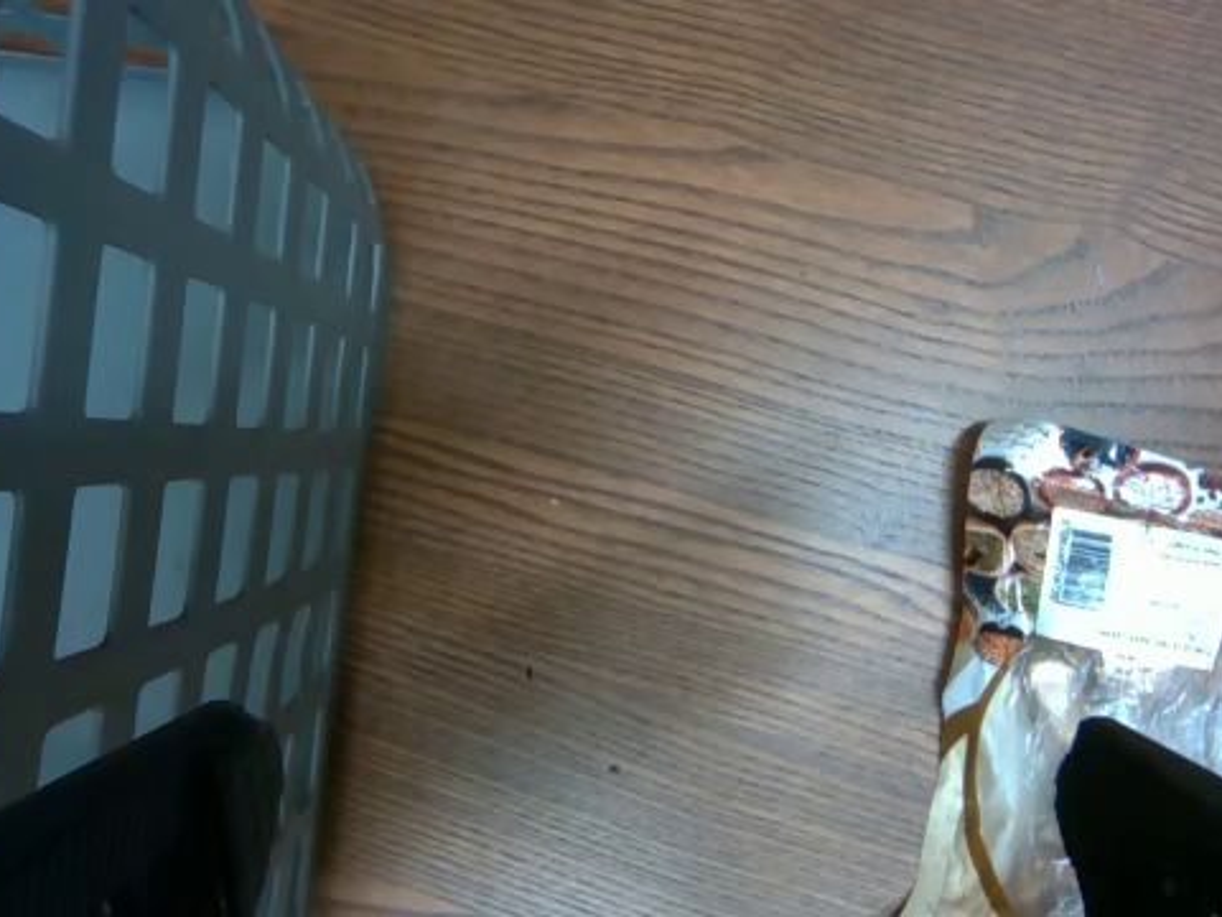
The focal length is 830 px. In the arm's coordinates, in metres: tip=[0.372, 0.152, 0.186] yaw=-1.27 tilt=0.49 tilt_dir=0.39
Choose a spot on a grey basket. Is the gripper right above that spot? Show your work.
Grey basket: pixel (115, 253)
Spot straight below the gripper: (686, 574)
Offset right in the image ≈ -0.090 m
Offset up in the image ≈ 0.069 m
Image right, in the arm's axes = (cos(yaw), sin(yaw)) = (cos(-1.27), sin(-1.27)) = (0.296, -0.955)
Image up, in the arm's axes = (-sin(yaw), cos(yaw)) = (0.955, 0.296)
Move = offset right * image right + offset up * image up = -0.090 * (0.296, -0.955) + 0.069 * (0.955, 0.296) = (0.039, 0.106) m
Target = tip + move = (0.372, 0.152) + (0.039, 0.106) = (0.411, 0.258) m
Length of the move = sqrt(0.039^2 + 0.106^2) = 0.113 m
Lined up (within 0.02 m)? 0.113 >= 0.02, so no
